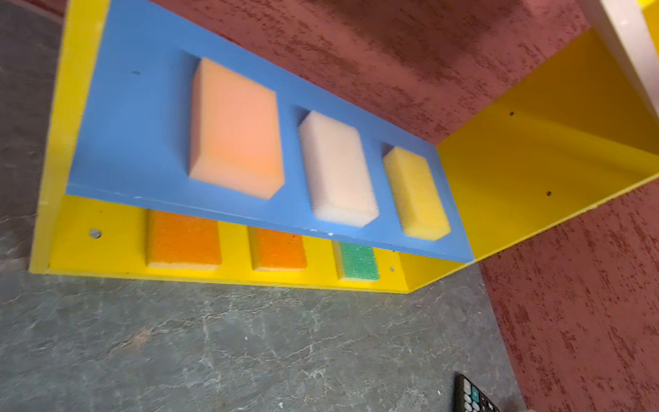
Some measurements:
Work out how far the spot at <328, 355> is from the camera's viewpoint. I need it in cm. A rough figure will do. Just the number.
46
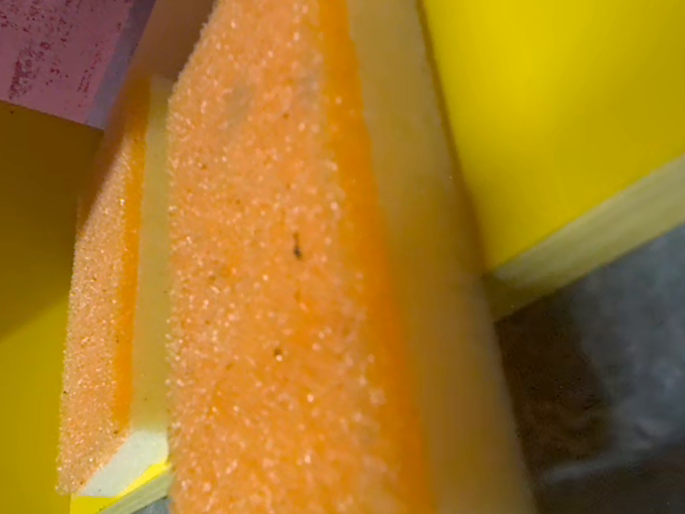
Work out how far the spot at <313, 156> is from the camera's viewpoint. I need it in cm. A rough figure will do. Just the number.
10
